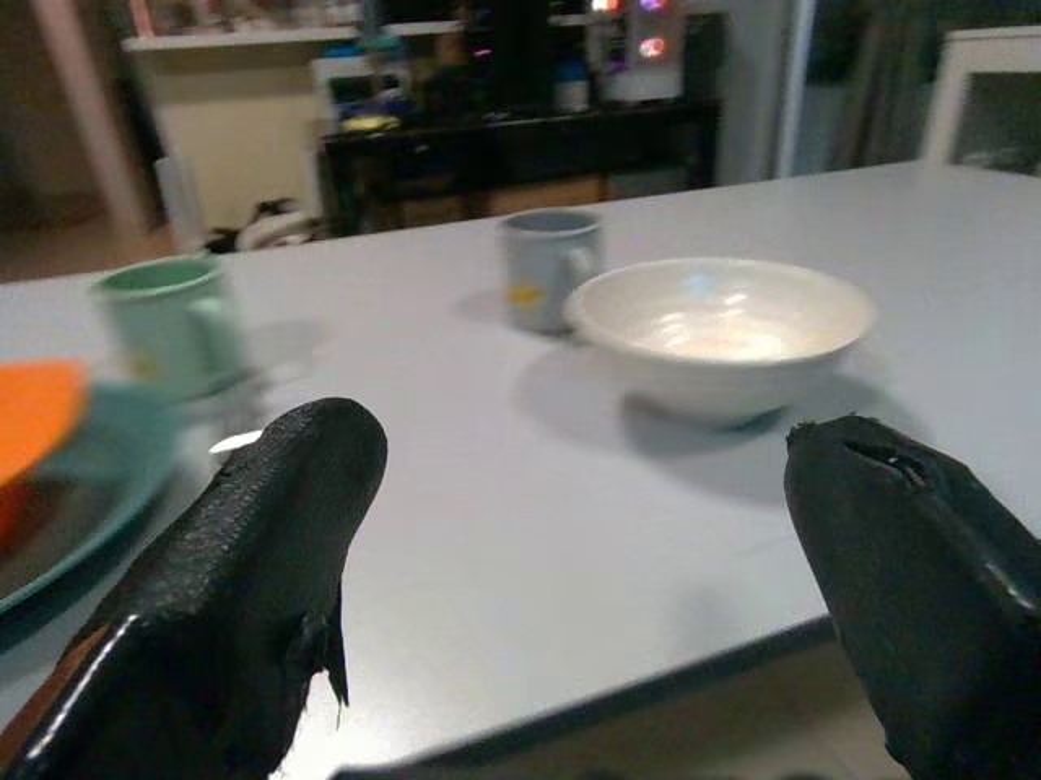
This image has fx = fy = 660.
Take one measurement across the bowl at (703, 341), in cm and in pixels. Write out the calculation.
Actual span ~ 12.5 cm
Endpoints: (588, 341), (859, 341)
Span in the image = 859 - 588 = 271 px
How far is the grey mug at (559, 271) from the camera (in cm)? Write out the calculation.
Actual span ~ 6.8 cm
Endpoints: (505, 275), (603, 268)
Span in the image = sqrt((603 - 505)**2 + (275 - 268)**2) = 98 px
Depth = focal length * actual span / span in the image = 660 * 6.8 / 98 = 45.8 cm
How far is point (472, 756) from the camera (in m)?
0.210
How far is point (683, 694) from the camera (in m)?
0.229
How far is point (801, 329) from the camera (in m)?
0.371
